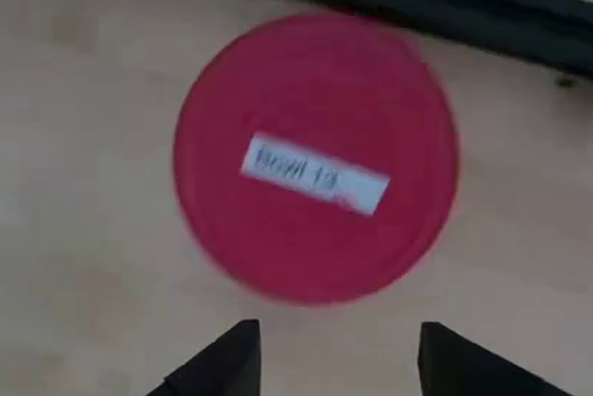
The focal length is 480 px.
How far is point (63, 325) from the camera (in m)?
0.232
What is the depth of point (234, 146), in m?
0.162
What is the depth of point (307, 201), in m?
0.163
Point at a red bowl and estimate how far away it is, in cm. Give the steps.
Position in the image: (316, 171)
Endpoints: (175, 159), (457, 159)
Apparent span = 457 - 175 = 282 px
True span: about 9.6 cm
Depth = focal length * true span / apparent span = 480 * 9.6 / 282 = 16.3 cm
